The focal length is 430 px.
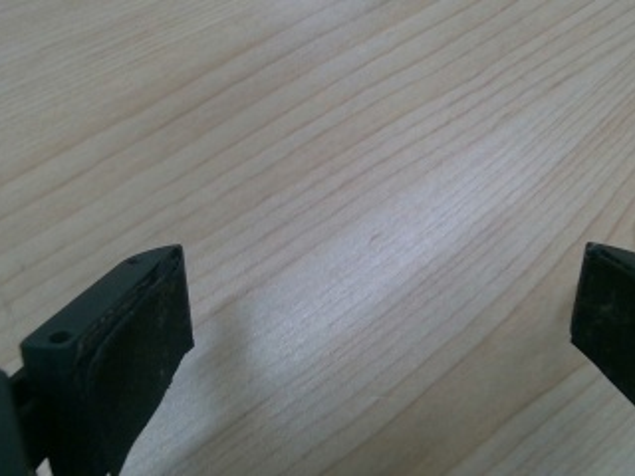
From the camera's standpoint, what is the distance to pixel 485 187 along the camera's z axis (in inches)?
5.12

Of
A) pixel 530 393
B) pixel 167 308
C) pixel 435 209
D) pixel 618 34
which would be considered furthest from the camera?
pixel 618 34

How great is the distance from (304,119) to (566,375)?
0.107m

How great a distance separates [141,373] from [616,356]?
0.286ft

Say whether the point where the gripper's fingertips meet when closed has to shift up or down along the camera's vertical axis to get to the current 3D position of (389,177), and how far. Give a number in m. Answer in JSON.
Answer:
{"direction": "up", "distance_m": 0.026}

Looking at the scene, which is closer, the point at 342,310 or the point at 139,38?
the point at 342,310

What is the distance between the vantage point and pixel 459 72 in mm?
147

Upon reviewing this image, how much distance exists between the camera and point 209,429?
0.355ft

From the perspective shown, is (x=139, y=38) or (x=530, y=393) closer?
(x=530, y=393)

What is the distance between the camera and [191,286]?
0.401 feet

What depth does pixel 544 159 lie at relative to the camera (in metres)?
0.133

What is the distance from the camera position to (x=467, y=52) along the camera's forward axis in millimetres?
150

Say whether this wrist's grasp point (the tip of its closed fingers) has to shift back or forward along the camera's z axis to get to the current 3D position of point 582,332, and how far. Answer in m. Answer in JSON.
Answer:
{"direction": "back", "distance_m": 0.025}

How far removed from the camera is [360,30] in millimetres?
155

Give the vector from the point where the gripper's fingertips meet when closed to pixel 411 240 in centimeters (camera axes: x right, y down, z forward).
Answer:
(1.4, -0.7, 1.2)

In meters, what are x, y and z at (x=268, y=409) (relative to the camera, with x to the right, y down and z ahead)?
(-0.012, 0.044, 0.109)

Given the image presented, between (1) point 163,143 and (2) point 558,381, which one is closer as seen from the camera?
(2) point 558,381

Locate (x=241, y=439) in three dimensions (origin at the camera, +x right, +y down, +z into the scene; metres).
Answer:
(-0.019, 0.050, 0.107)

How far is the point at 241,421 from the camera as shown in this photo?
109 mm

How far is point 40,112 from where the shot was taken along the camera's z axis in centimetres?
14.6

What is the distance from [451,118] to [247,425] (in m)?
0.111

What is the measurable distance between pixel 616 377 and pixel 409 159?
3.16 inches

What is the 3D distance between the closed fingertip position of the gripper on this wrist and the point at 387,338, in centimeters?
2.0

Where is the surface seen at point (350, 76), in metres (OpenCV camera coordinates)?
(0.011, -0.056, 0.147)

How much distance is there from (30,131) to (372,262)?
11.9cm

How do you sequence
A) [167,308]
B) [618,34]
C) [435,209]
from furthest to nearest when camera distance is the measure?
1. [618,34]
2. [435,209]
3. [167,308]

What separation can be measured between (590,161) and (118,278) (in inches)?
5.38
